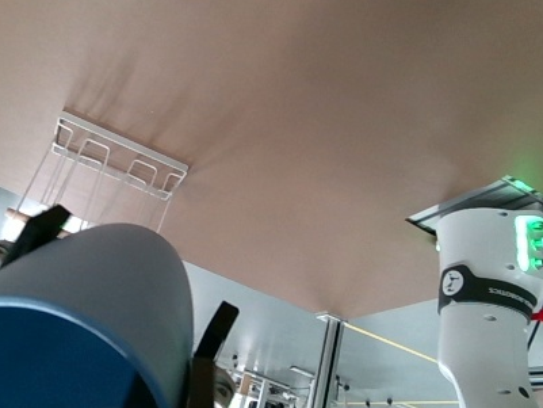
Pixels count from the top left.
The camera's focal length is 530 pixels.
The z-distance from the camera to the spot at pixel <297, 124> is 73 cm.
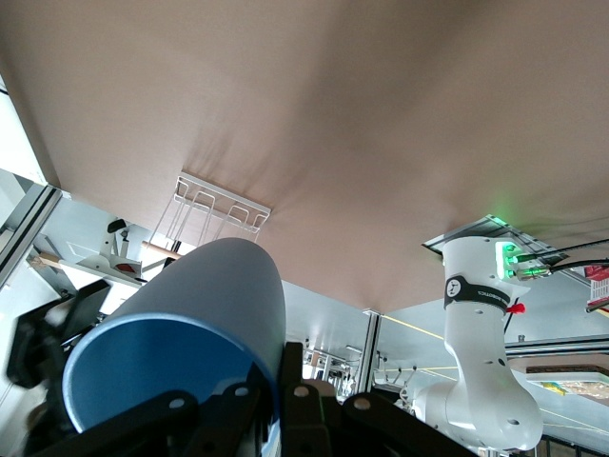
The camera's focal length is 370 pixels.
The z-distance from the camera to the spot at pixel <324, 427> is 9 cm.
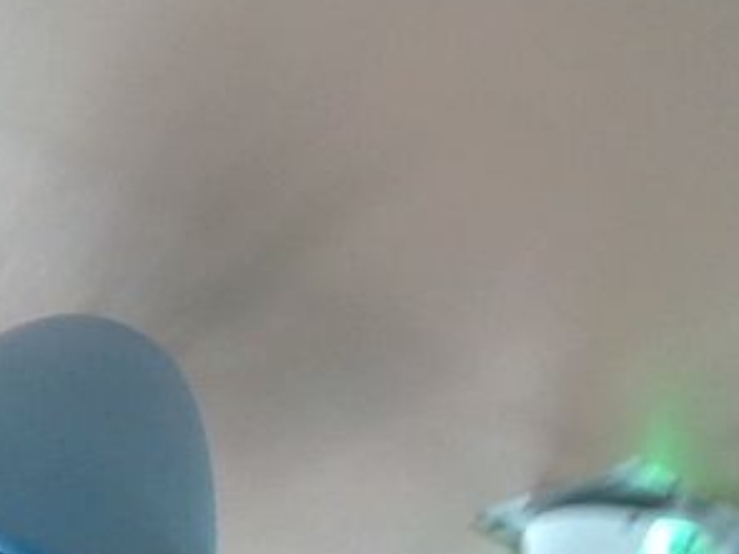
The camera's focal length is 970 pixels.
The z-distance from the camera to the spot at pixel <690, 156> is 52 cm.
